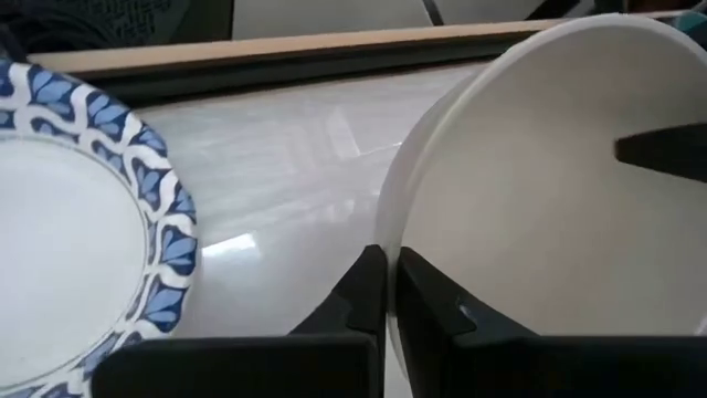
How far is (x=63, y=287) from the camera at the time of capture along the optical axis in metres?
0.187

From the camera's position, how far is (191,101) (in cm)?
25.2

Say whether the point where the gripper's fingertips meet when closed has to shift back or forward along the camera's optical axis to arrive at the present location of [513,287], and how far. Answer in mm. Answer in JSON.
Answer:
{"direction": "forward", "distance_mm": 47}

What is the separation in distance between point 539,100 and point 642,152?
0.054m

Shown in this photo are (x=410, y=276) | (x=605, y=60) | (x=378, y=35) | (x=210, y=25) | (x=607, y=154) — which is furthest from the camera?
(x=210, y=25)

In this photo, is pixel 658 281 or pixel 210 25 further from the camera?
pixel 210 25

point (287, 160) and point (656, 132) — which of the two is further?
point (287, 160)

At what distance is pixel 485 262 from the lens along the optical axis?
152 mm

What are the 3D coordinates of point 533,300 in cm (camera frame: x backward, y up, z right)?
(-15.7, -4.2, 7.8)

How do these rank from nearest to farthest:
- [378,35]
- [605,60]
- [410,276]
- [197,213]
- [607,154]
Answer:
1. [410,276]
2. [605,60]
3. [607,154]
4. [197,213]
5. [378,35]

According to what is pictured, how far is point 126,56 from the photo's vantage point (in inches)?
8.97

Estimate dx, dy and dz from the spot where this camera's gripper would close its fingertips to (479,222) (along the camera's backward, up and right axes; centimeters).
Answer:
(-3.8, 1.1, 4.1)

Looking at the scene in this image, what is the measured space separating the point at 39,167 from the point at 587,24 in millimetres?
256

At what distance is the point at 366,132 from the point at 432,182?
0.189m

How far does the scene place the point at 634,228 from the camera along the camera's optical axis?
15.5 cm

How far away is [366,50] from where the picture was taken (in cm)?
30.5

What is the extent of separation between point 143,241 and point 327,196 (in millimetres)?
127

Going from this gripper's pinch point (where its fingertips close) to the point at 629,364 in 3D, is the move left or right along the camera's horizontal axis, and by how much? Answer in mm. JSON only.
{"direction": "right", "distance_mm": 17}

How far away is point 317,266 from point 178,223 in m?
0.104

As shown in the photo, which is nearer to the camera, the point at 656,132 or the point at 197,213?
the point at 656,132

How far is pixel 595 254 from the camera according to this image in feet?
0.523

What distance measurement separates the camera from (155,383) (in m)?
0.037

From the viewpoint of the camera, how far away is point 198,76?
243 mm

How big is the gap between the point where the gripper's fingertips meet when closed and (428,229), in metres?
0.029

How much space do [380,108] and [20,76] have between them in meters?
0.237

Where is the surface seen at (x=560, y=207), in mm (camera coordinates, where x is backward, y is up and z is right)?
(-158, -1, 90)

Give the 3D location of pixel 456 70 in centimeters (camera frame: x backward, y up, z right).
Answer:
(-37.2, 14.0, 10.4)
